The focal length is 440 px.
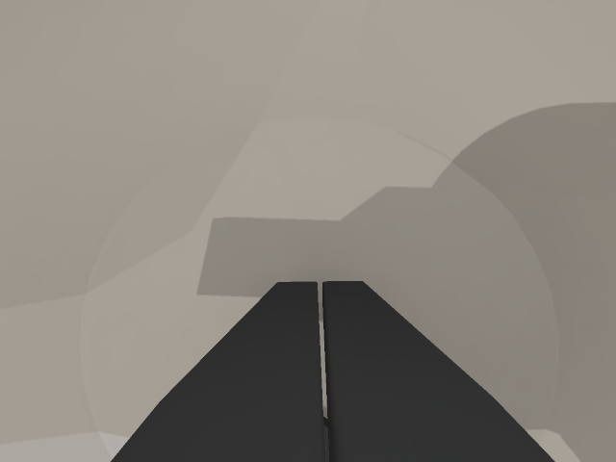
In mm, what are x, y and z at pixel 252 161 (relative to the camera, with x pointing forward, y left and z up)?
(89, 11, 14)

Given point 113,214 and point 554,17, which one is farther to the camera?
point 113,214

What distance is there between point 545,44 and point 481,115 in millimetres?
15

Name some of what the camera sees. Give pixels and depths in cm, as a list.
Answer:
- plate (303, 182): 8.9 cm

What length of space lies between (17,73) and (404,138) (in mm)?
72

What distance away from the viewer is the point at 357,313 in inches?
3.02

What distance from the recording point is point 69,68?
0.079 metres

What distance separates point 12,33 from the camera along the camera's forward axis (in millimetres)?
75

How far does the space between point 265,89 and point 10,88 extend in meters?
0.045

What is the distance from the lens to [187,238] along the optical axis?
0.301 ft

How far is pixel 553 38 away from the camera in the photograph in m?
0.072

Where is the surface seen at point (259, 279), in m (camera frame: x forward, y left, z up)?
(0.092, 0.010, -0.010)

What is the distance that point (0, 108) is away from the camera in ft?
0.259

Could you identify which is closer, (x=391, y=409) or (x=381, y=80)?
(x=391, y=409)

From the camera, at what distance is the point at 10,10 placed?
0.073m

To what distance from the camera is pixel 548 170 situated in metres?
0.081
